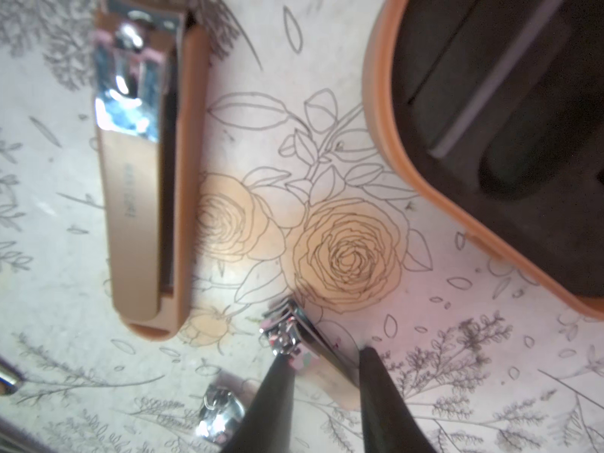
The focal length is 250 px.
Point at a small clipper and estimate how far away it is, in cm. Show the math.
Location: (295, 338)
Edge pixels: (296, 372), (330, 345)
Size in the image = √((330 − 296)² + (372 − 345)²) = 43 px
True size ≈ 1.5 cm
Distance from the camera = focal length × true size / size in the image = 250 × 1.5 / 43 = 8.7 cm
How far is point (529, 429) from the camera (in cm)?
11.7
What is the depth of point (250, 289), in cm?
8.7
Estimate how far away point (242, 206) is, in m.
0.076
